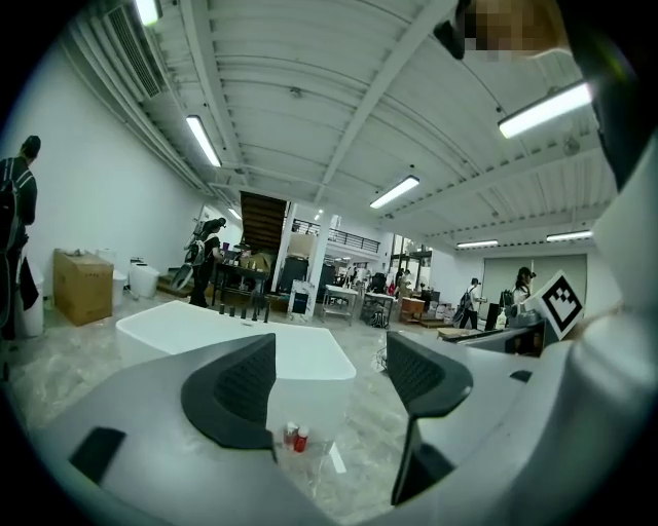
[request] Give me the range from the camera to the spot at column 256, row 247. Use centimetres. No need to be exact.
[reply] 504 cm
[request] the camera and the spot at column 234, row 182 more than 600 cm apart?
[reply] no
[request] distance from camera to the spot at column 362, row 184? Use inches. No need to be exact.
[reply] 111 in
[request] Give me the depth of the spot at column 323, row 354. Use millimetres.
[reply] 942 mm
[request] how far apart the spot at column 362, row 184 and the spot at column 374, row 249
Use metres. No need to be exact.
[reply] 3.37 m
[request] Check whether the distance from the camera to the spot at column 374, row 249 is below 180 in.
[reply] no
